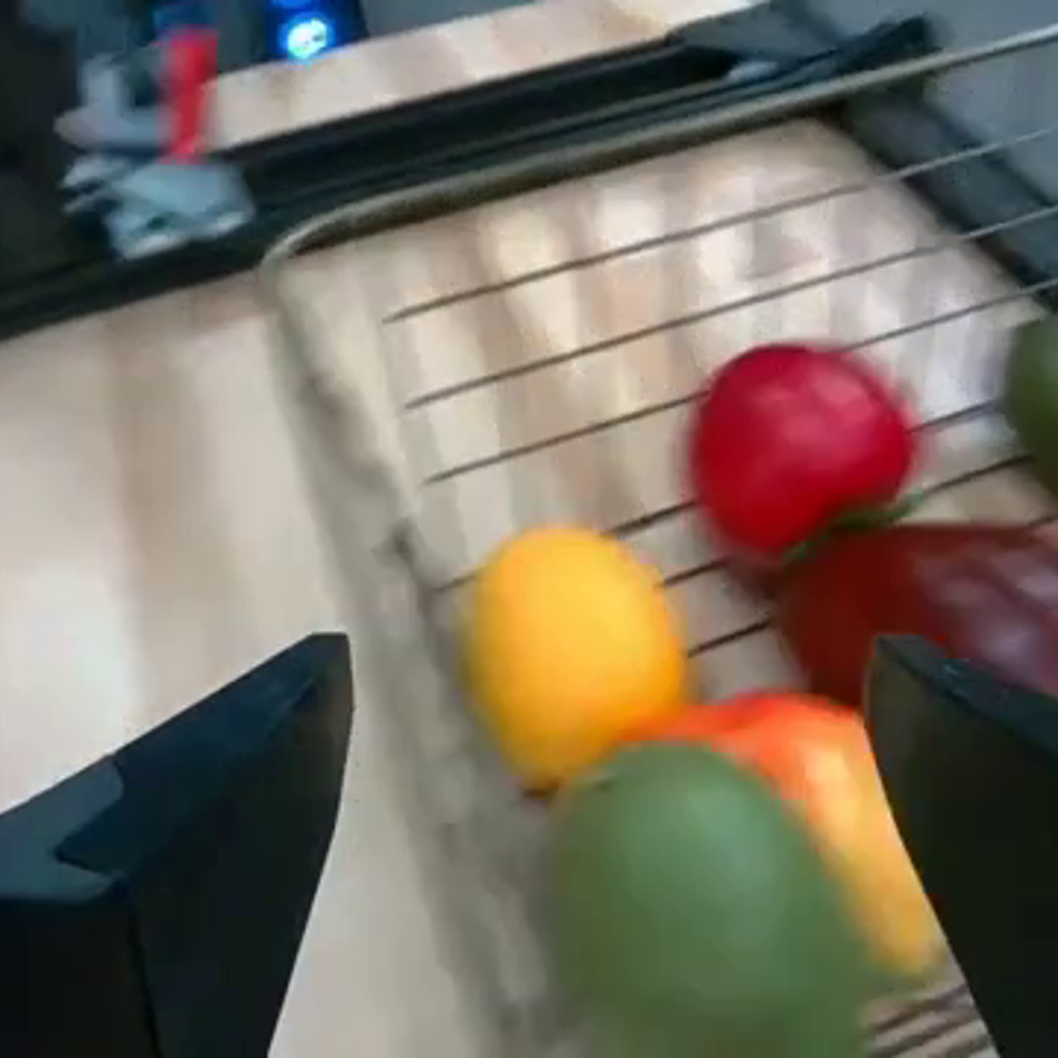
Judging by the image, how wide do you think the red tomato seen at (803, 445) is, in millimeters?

Approx. 59 mm.

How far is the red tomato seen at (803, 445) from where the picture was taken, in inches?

Approx. 10.0 in.

